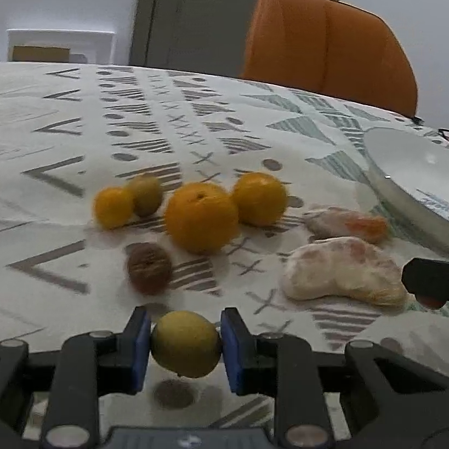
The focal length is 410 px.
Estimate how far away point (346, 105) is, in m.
0.567
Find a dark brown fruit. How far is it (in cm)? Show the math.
Location: (151, 268)
Endpoints: (149, 243), (149, 294)
Size in pixels = 294 - 243 = 51 px
Actual size ≈ 2.6 cm
Distance from the camera = focal length × actual size / size in pixels = 410 × 2.6 / 51 = 20.9 cm
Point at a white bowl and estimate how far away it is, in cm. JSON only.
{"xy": [443, 194], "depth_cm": 37.4}
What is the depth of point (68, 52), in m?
1.534
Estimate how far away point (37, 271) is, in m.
0.202
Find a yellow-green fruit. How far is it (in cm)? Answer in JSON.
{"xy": [184, 342], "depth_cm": 12.7}
